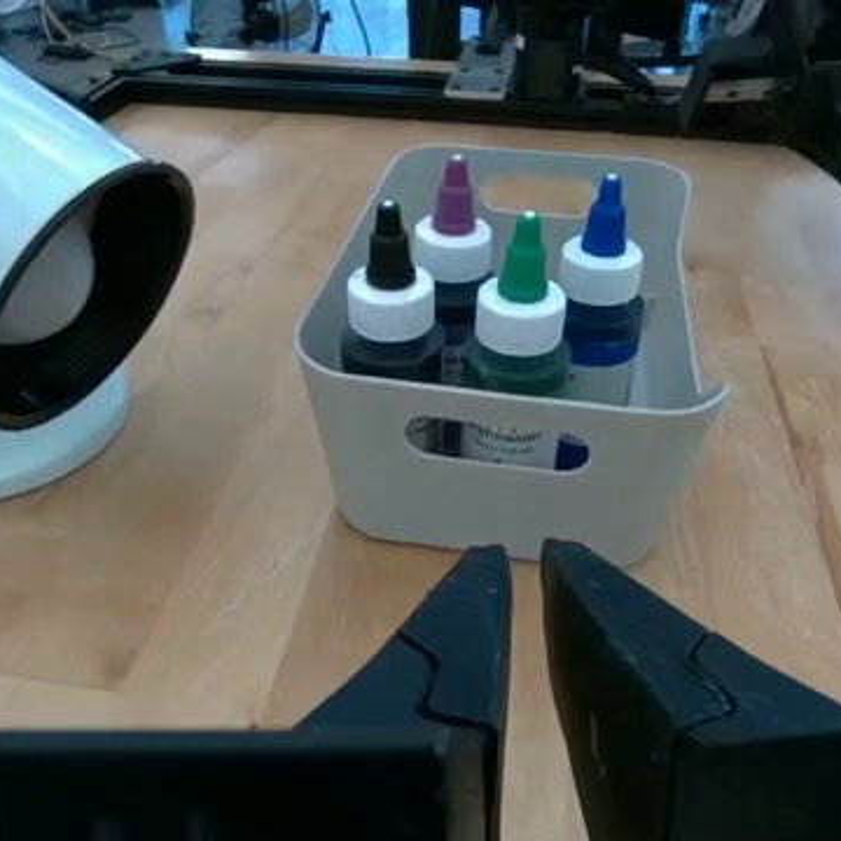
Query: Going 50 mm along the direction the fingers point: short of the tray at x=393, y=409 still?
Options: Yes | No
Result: Yes
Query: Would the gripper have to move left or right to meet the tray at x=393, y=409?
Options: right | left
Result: left
